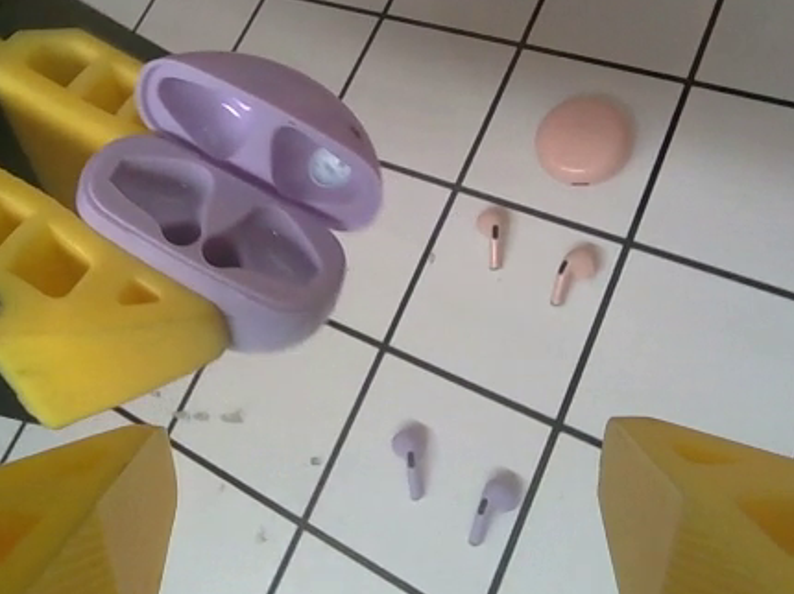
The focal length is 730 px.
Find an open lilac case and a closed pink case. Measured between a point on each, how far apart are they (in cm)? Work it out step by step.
Open lilac case: at (222, 213), depth ≈ 12.6 cm
Closed pink case: at (584, 137), depth ≈ 39.1 cm
Gap in the image plane ≈ 14.4 cm
Depth gap = 39.1 - 12.6 = 26.5 cm
Distance = sqrt(gap in the image plane^2 + depth gap^2) = sqrt(14.4^2 + 26.5^2) = 30.2 cm
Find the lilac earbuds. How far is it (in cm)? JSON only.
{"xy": [414, 456], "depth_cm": 36.4}
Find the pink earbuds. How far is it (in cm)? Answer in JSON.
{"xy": [492, 233], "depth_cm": 40.1}
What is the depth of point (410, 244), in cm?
41.9
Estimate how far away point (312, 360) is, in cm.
41.1
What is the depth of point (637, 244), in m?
0.377
